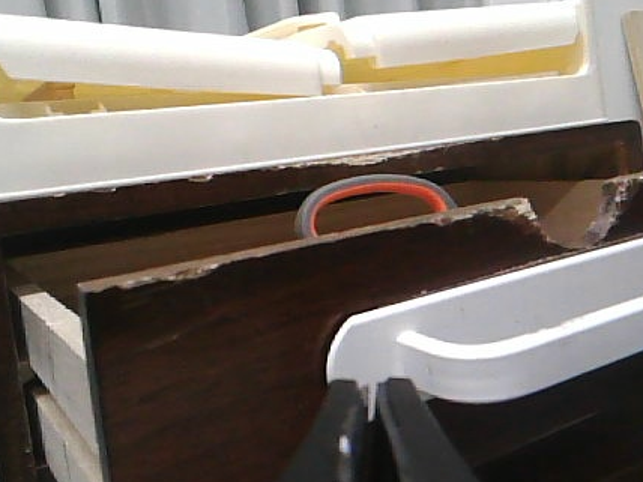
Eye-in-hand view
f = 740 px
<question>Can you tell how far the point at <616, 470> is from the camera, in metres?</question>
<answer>Maybe 0.407 m.</answer>
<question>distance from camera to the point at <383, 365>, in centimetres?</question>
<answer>Somewhere near 19.6 cm.</answer>
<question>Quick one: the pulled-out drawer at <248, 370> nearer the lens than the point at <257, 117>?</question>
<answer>yes</answer>
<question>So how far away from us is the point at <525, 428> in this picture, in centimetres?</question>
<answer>Roughly 22.7 cm.</answer>
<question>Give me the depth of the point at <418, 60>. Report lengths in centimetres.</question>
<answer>Around 34.5 cm.</answer>
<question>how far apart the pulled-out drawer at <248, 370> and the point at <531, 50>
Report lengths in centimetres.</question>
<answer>About 26.6 cm, straight-line.</answer>
